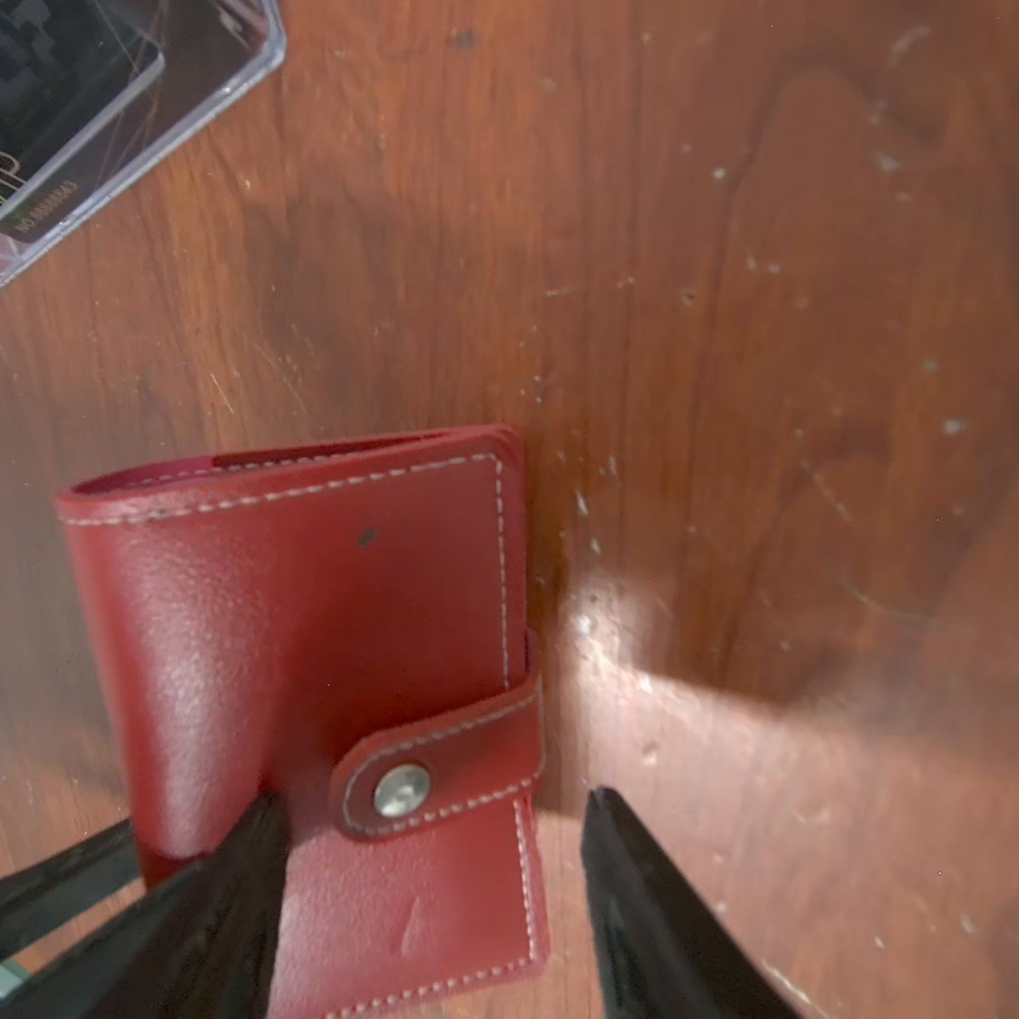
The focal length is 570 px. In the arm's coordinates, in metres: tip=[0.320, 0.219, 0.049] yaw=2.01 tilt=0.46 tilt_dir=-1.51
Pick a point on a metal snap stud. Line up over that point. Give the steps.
Metal snap stud: pixel (408, 783)
Going straight down, the gripper lands at: (433, 817)
Offset right in the image ≈ -0.005 m
Offset up in the image ≈ 0.007 m
Image right, in the arm's axes = (cos(yaw), sin(yaw)) = (cos(2.01), sin(2.01)) = (-0.425, 0.905)
Image up, in the arm's axes = (-sin(yaw), cos(yaw)) = (-0.905, -0.425)
Move = offset right * image right + offset up * image up = -0.005 * (-0.425, 0.905) + 0.007 * (-0.905, -0.425) = (-0.004, -0.007) m
New position = tip + move = (0.320, 0.219) + (-0.004, -0.007) = (0.316, 0.212) m
Distance to move = sqrt((-0.004)^2 + (-0.007)^2) = 0.008 m
Lined up before the move (within 0.02 m)? 0.008 < 0.02, so yes
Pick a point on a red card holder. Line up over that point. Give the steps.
Red card holder: pixel (300, 585)
Going straight down, the gripper lands at: (433, 817)
Offset right in the image ≈ -0.019 m
Offset up in the image ≈ 0.039 m
Image right, in the arm's axes = (cos(yaw), sin(yaw)) = (cos(2.01), sin(2.01)) = (-0.425, 0.905)
Image up, in the arm's axes = (-sin(yaw), cos(yaw)) = (-0.905, -0.425)
Move = offset right * image right + offset up * image up = -0.019 * (-0.425, 0.905) + 0.039 * (-0.905, -0.425) = (-0.027, -0.034) m
New position = tip + move = (0.320, 0.219) + (-0.027, -0.034) = (0.293, 0.185) m
Distance to move = sqrt((-0.027)^2 + (-0.034)^2) = 0.043 m
Lined up before the move (within 0.02 m)? 0.043 >= 0.02, so no
